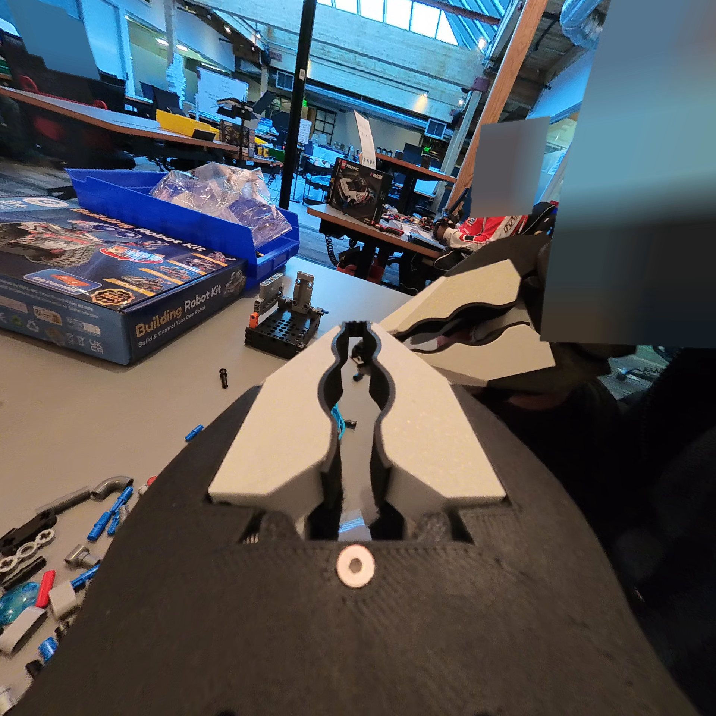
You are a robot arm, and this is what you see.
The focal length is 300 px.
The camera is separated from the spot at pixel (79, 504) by 18.8 cm.
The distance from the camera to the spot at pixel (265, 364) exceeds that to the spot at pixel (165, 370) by 5.1 cm.
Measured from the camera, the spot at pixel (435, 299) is 15.5 cm away.
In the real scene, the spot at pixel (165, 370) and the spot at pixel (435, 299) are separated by 27.8 cm, point to point.
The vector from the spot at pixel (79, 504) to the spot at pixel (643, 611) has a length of 38.1 cm.
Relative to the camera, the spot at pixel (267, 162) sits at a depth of 314.7 cm.
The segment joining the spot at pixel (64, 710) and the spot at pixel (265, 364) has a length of 32.4 cm.
